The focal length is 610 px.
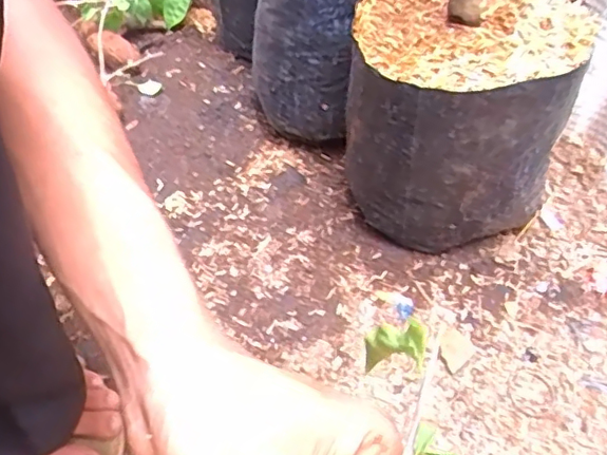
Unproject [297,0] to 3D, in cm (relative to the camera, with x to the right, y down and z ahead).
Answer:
(-0.5, -17.6, 47.5)

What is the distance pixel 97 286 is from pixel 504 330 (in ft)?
1.067

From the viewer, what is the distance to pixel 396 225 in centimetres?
48.6

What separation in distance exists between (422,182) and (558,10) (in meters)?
0.153

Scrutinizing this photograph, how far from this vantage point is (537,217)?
510mm

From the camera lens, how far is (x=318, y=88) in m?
0.522

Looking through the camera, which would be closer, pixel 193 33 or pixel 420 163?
pixel 420 163

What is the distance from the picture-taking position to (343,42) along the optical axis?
0.489 m

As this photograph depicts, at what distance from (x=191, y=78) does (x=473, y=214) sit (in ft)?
1.182

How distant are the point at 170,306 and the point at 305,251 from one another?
11.34 inches

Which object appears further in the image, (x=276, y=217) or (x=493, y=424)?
(x=276, y=217)

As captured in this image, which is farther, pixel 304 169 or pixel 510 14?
pixel 304 169

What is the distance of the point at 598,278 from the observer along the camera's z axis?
1.566ft

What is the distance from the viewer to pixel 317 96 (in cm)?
52.5

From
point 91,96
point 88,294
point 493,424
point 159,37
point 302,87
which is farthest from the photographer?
point 159,37

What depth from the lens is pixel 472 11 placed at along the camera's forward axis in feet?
1.411

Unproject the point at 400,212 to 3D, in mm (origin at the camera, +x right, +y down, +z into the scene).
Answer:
(74, -11, 469)

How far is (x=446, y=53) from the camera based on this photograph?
15.76 inches

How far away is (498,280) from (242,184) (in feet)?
0.779

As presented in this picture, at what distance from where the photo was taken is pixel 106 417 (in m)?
0.388

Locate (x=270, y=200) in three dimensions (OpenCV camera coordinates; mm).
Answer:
(-29, -25, 546)

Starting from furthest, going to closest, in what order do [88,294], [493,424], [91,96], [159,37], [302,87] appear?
[159,37] > [302,87] > [493,424] > [91,96] > [88,294]

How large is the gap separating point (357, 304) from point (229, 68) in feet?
1.113
